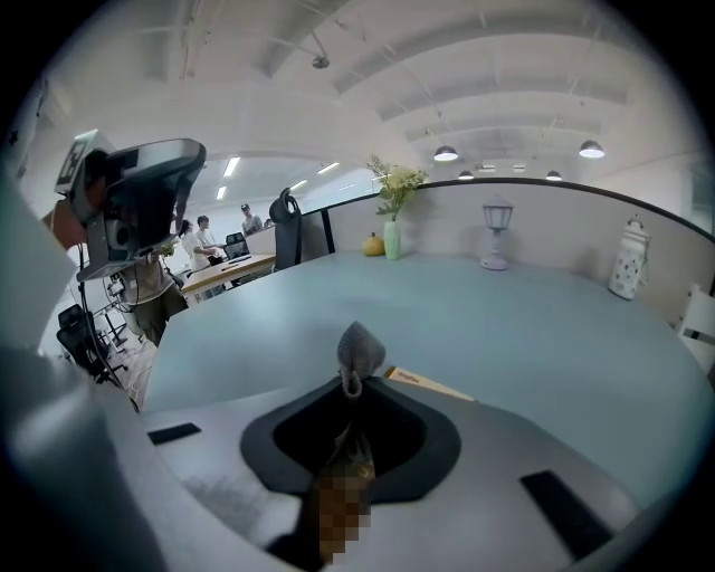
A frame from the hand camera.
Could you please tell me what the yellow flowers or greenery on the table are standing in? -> A light green vase
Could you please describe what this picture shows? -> A fisheye view from a gripper shows a large pale blue-green table with a few items along a low partition, in a bright white office with people in the background.
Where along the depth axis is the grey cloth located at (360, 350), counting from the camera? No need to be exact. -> 10 cm.
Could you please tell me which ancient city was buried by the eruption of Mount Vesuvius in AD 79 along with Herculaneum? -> Pompeii was buried along with Herculaneum by the eruption of Mount Vesuvius in AD 79.
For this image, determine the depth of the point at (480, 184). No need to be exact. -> 38 cm.
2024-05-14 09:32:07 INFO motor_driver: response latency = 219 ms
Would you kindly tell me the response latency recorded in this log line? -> 219 ms
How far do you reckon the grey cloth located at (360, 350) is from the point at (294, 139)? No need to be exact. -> 322 cm.
